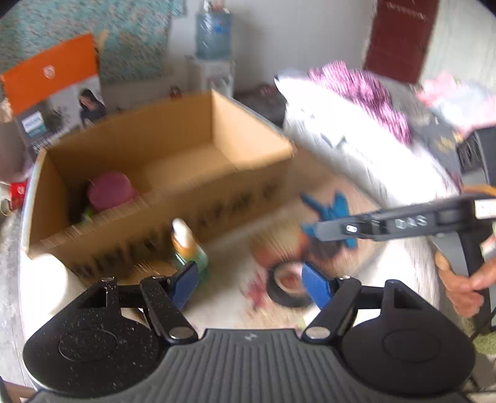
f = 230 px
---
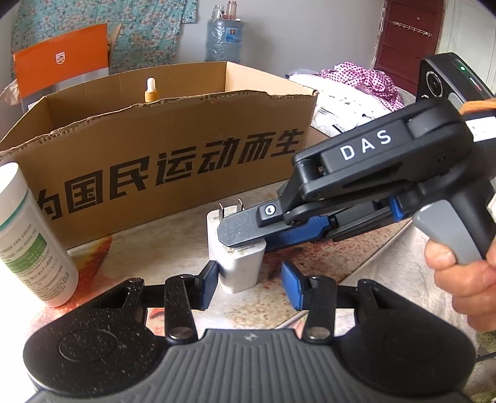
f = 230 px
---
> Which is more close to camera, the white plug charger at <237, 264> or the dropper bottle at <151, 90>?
white plug charger
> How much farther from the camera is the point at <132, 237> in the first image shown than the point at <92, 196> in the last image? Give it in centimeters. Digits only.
4.7
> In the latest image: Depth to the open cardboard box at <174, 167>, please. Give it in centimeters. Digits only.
18.5
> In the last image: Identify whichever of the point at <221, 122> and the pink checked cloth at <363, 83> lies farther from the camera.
pink checked cloth at <363, 83>
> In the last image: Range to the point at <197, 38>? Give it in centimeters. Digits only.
132.7
